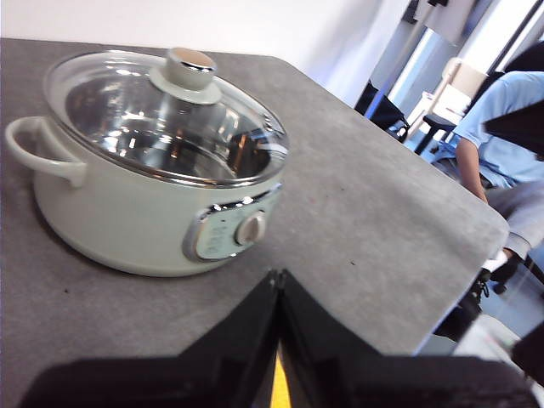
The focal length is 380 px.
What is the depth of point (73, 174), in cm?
30.0
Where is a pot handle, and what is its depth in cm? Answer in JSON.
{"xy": [72, 169], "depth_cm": 29.6}
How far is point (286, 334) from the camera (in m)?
0.104
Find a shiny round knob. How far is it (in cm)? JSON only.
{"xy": [252, 229], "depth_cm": 37.3}
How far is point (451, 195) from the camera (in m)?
0.843
